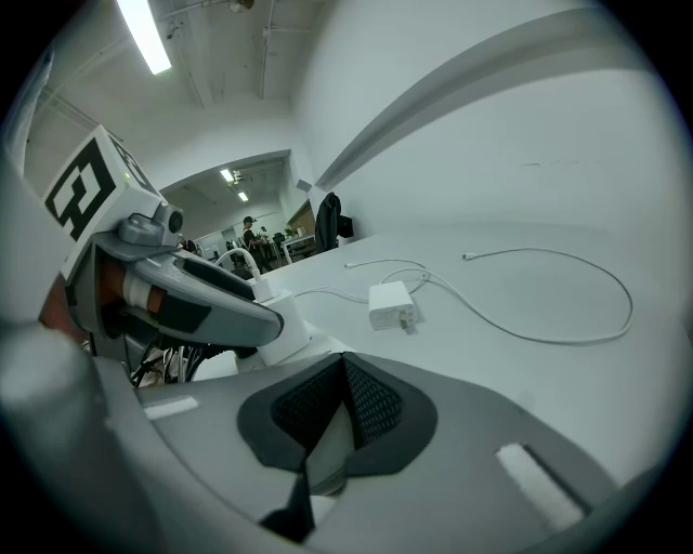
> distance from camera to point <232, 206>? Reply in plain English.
4.55 metres from the camera.
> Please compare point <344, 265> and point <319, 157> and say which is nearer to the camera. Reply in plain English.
Point <344, 265> is the nearer one.
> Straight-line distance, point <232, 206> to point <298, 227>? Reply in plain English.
approx 2.53 metres
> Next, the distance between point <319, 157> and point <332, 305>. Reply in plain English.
Looks like 2.22 metres.
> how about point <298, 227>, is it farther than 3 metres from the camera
yes
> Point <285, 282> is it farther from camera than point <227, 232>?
no
